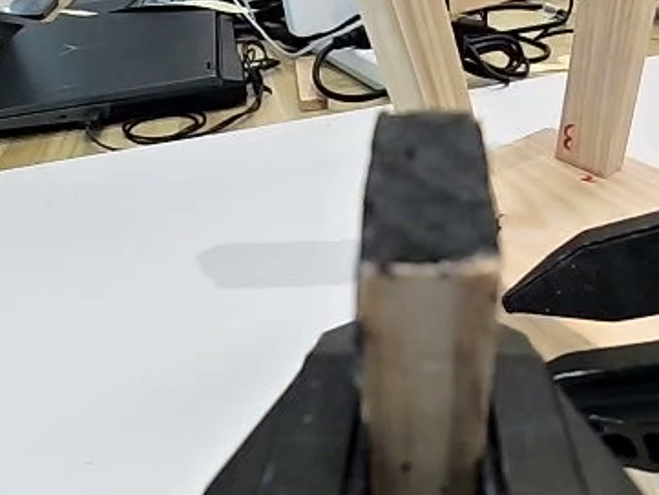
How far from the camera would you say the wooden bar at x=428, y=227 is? ~5.2 centimetres
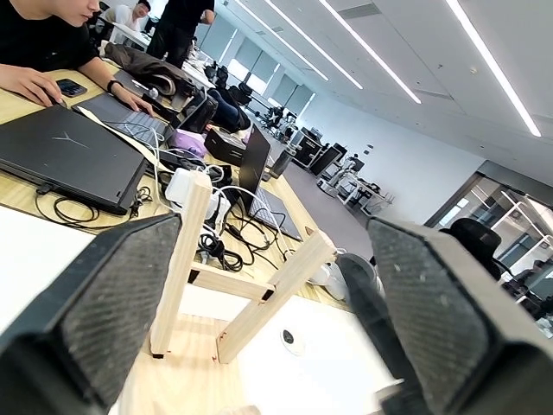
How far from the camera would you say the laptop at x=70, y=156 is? ~53.4 centimetres
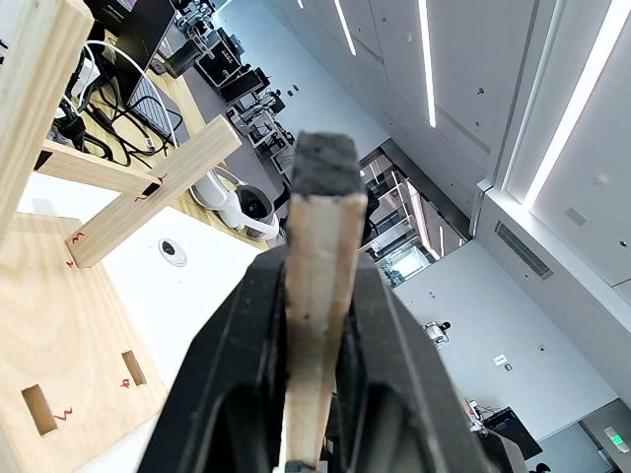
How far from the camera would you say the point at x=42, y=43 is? ~15.8 centimetres
